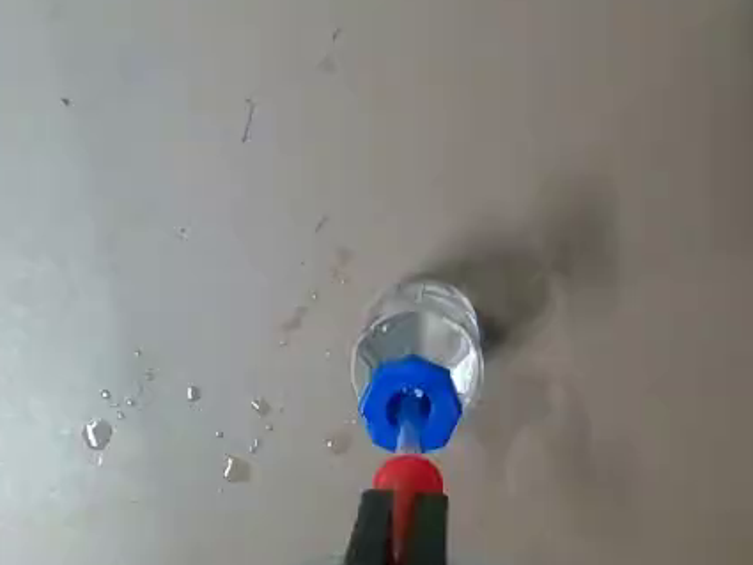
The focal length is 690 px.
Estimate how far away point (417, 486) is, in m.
0.154
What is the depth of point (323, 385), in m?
0.350
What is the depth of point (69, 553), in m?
0.369
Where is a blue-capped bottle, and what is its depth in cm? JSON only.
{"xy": [417, 353], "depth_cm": 26.3}
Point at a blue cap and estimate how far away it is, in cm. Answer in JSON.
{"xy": [410, 394], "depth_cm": 24.4}
